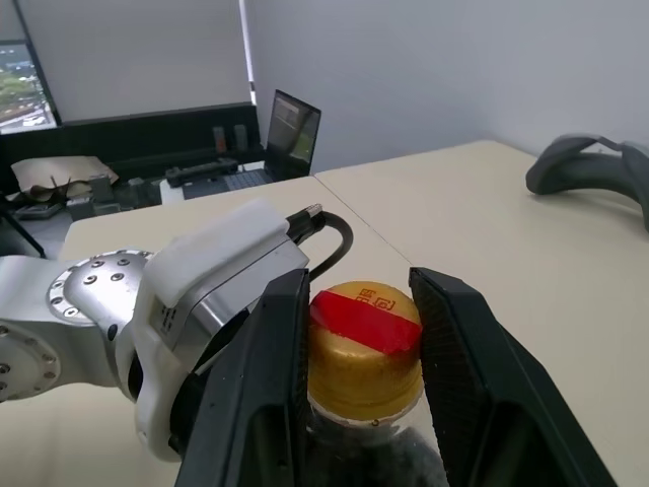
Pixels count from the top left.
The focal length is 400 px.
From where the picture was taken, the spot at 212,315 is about 10.8 centimeters away.
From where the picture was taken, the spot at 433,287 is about 8.5 centimeters away.
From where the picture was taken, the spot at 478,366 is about 6.3 centimeters away.
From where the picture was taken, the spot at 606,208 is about 53.4 centimeters away.
